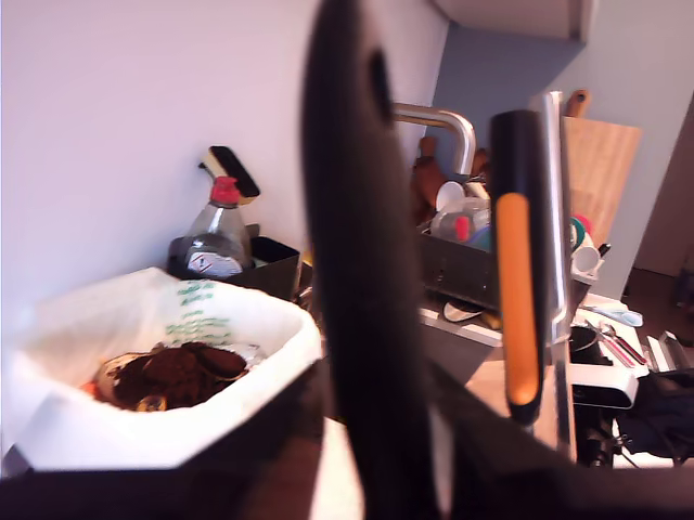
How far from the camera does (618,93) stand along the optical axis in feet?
4.89

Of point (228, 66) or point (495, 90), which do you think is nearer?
point (228, 66)

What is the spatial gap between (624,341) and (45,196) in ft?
3.57

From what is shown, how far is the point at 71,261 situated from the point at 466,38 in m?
1.46

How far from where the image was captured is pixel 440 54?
1585 millimetres

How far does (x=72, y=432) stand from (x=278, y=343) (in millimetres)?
238

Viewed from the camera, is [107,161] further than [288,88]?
No

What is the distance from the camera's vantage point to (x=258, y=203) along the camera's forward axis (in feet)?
2.47

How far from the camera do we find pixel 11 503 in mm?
54

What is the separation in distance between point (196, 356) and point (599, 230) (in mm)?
1184

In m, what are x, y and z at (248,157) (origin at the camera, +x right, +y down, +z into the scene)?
(-0.160, -0.162, 0.706)

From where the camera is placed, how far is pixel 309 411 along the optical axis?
112 millimetres

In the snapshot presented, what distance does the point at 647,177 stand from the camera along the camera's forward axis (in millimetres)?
1510

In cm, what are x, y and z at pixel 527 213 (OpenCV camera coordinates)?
(6.4, -2.1, 18.7)

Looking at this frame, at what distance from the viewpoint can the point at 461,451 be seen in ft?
0.31

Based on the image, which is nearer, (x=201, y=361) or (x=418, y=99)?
(x=201, y=361)

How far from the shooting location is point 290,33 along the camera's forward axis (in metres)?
0.73

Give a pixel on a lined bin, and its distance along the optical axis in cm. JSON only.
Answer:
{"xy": [164, 359], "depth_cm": 43.6}
